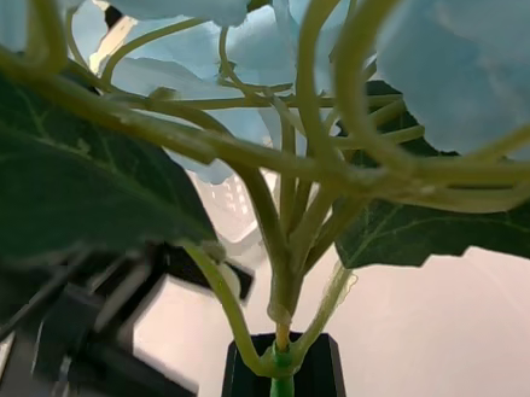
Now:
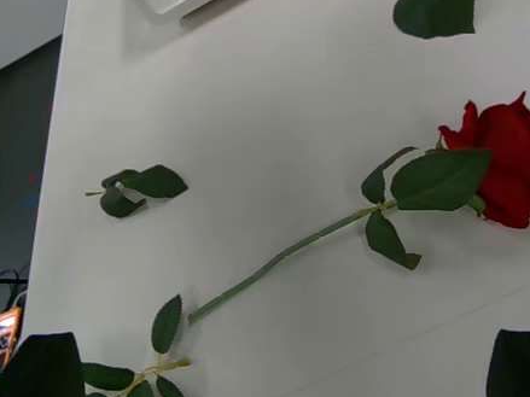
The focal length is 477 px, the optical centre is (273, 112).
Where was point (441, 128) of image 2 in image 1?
out of view
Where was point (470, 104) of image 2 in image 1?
out of view
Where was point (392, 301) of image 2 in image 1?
out of view
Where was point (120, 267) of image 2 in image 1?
out of view
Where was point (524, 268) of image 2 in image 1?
out of view
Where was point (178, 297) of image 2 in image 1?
out of view
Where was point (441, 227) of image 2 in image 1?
out of view
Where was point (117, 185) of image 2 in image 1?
out of view
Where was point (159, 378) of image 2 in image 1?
out of view
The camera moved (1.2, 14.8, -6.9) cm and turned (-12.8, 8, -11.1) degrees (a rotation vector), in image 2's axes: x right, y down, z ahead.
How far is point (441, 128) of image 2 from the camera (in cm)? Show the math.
Match in image 1: out of view, so can't triangulate
Depth ≈ 33.2 cm
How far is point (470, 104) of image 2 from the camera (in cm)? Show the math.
Match in image 1: out of view, so can't triangulate
Depth ≈ 33.5 cm
